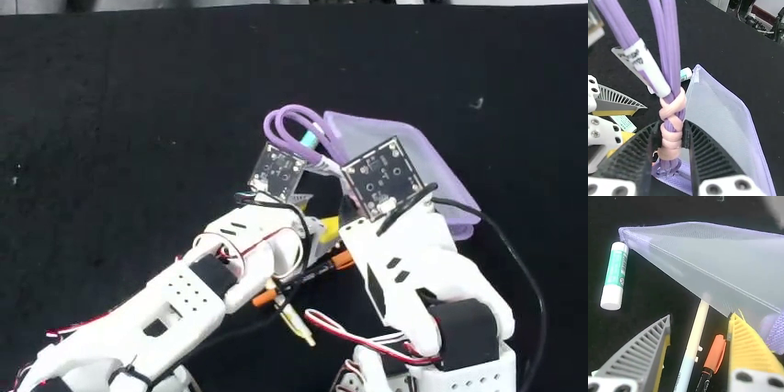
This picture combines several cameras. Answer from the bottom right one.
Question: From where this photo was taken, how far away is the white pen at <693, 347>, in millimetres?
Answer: About 206 mm.

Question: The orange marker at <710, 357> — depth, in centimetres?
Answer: About 20.1 cm.

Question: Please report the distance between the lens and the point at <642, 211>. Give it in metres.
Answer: About 0.310 m.

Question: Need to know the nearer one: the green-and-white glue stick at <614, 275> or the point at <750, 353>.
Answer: The point at <750, 353>.

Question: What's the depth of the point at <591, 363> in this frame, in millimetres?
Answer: About 189 mm.

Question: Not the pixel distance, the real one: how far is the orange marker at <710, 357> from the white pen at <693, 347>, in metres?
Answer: About 0.021 m.

